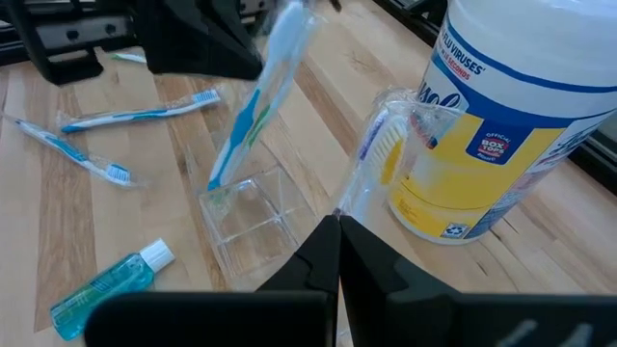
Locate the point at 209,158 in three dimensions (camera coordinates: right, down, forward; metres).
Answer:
(-0.109, -0.019, 0.345)

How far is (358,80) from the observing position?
1.418ft

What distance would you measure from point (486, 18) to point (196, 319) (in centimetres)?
17.7

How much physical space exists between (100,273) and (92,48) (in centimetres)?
18.5

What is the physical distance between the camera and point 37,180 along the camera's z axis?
0.323 metres

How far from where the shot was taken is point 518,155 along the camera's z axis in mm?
181

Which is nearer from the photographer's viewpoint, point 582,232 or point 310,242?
point 310,242

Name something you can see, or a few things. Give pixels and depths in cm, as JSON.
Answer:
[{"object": "blue-white toothbrush", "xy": [253, 110], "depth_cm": 19.4}]

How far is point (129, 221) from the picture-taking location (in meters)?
0.297

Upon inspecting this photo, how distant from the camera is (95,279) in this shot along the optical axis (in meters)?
0.247

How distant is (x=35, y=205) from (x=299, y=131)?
0.278 m

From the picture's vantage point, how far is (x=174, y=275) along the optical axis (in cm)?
26.7

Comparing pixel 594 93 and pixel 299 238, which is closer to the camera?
pixel 594 93

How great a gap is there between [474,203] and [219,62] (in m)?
0.200

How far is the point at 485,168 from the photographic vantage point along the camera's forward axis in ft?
0.643

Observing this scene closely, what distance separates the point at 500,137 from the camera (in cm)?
17.6

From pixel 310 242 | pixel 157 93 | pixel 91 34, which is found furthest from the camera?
pixel 157 93

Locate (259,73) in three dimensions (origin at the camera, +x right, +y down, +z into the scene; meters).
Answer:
(-0.028, -0.060, 0.184)
